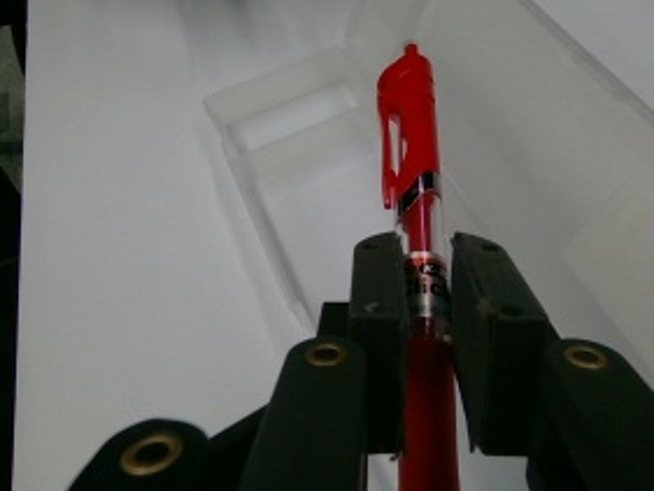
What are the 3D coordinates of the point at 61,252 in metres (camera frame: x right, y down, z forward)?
(-0.115, 0.003, 0.233)

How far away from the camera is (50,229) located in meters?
0.240

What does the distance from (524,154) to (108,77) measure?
0.226 meters

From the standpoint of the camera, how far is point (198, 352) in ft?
0.652

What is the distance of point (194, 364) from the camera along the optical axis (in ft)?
0.645

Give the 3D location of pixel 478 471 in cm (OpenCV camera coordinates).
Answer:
(4.9, 7.3, 16.1)

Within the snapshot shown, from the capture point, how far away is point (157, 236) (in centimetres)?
22.9

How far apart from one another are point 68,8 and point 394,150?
0.308 metres

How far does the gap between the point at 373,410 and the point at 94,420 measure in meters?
0.155

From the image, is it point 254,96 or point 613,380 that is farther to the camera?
point 254,96

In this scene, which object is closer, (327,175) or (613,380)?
(613,380)

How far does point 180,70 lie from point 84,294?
13.2 centimetres

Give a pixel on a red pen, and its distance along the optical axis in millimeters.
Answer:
(410,157), 102 millimeters

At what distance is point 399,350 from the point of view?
0.233 feet

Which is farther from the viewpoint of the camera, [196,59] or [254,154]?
[196,59]

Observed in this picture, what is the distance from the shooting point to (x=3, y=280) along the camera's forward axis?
1.103 feet

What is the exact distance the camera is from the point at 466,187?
0.213 m

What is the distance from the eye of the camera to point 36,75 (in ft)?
0.976
